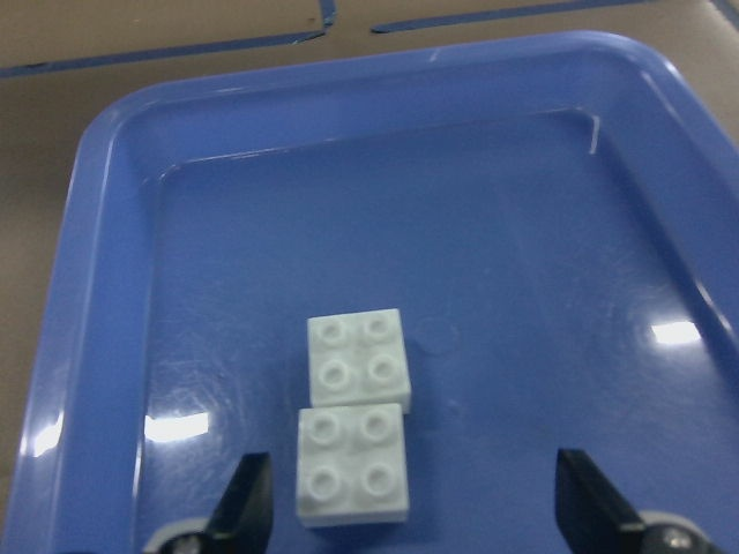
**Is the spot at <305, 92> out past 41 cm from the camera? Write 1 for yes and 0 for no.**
0

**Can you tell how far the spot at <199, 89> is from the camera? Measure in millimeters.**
246 mm

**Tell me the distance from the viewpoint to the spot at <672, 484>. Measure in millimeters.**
173 mm

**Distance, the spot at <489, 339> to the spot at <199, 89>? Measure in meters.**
0.171 m

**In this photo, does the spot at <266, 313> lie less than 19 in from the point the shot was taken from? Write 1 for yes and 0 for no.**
1

